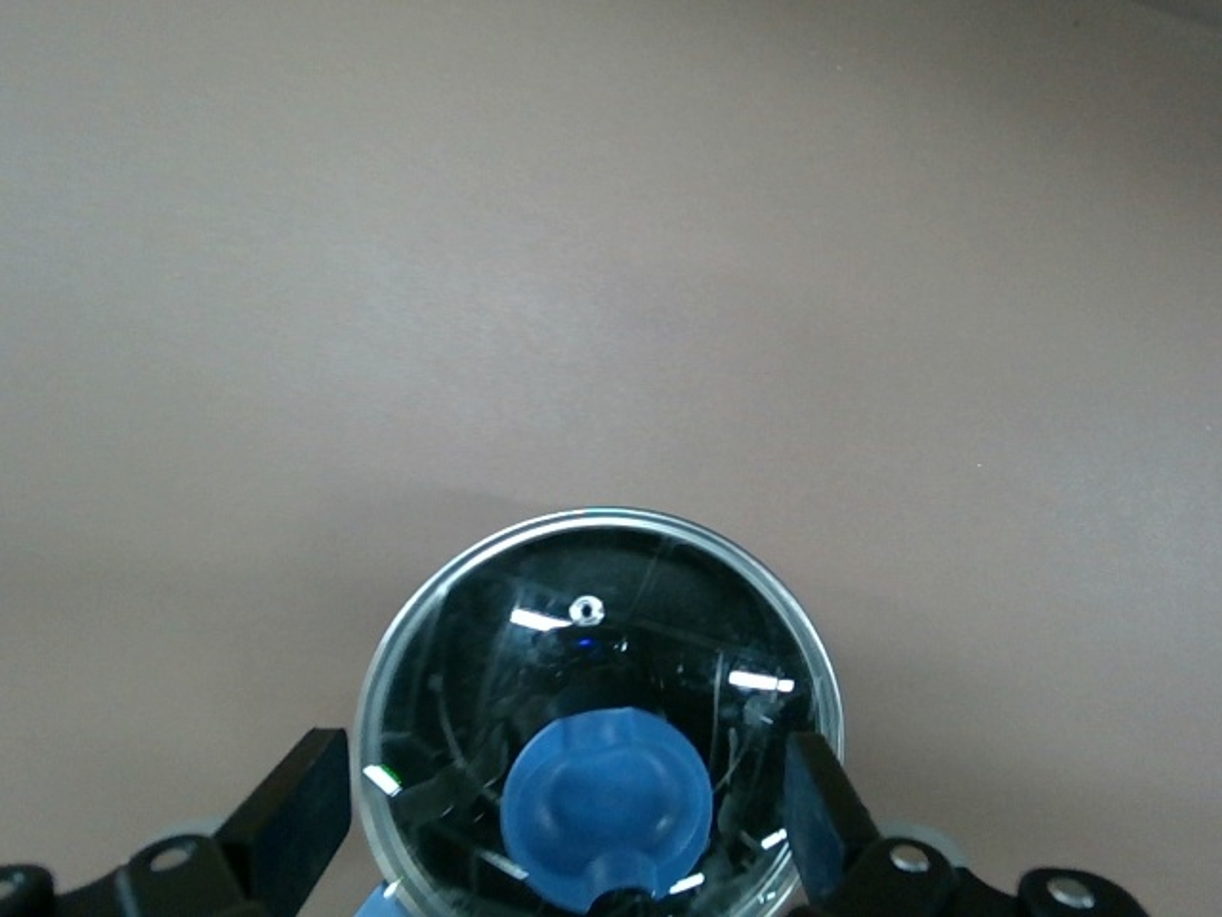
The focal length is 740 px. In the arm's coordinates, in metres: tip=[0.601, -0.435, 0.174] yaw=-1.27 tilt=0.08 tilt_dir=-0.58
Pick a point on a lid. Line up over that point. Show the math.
Lid: pixel (604, 749)
Spot straight below the gripper: (570, 624)
Error right in the picture ≈ 0.010 m
Error up in the picture ≈ -0.023 m
Picture right, in the arm's axes = (cos(yaw), sin(yaw)) = (cos(-1.27), sin(-1.27)) = (0.296, -0.955)
Picture up, in the arm's axes = (-sin(yaw), cos(yaw)) = (0.955, 0.296)
Move = error right × picture right + error up × picture up = 0.010 × (0.296, -0.955) + (-0.023) × (0.955, 0.296) = (-0.019, -0.016) m
Goal = tip + move = (0.601, -0.435) + (-0.019, -0.016) = (0.582, -0.451) m
Length of the move = √((-0.019)² + (-0.016)²) = 0.025 m
Lined up to begin with (within 0.02 m)? 0.025 ≥ 0.02, so no
